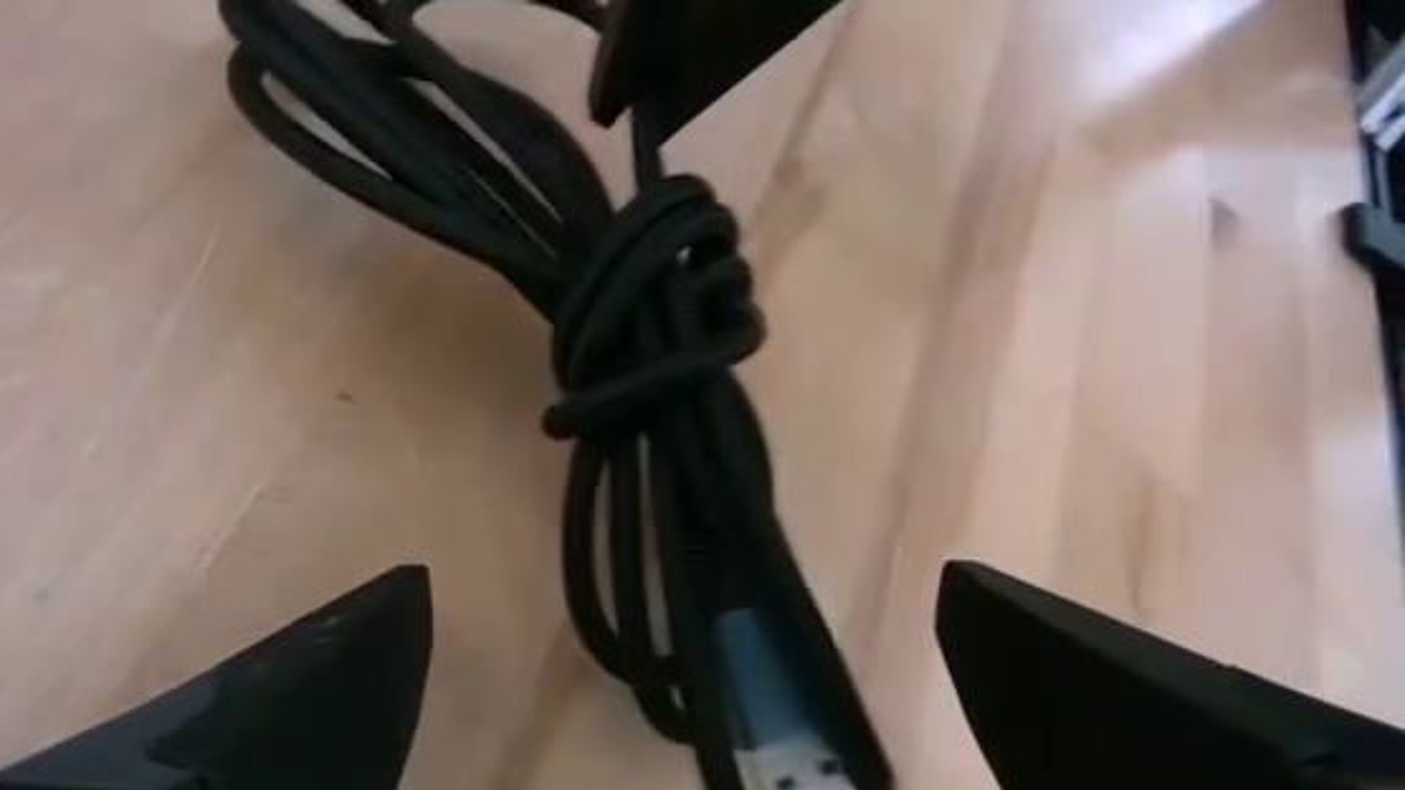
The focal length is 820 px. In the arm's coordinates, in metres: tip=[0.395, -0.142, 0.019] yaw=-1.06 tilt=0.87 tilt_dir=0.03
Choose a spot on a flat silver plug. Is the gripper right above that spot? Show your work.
Flat silver plug: at (783, 776)
Spot straight below the gripper: (674, 607)
Gap right in the picture ≈ 0.017 m
Gap up in the picture ≈ -0.021 m
Picture right, in the arm's axes = (cos(yaw), sin(yaw)) = (cos(-1.06), sin(-1.06)) = (0.489, -0.872)
Picture up, in the arm's axes = (-sin(yaw), cos(yaw)) = (0.872, 0.489)
Move = gap right × picture right + gap up × picture up = 0.017 × (0.489, -0.872) + (-0.021) × (0.872, 0.489) = (-0.010, -0.025) m
New position = tip + move = (0.395, -0.142) + (-0.010, -0.025) = (0.385, -0.167) m
Distance to move = √((-0.010)² + (-0.025)²) = 0.027 m
Lined up (within 0.02 m)? 0.027 ≥ 0.02, so no
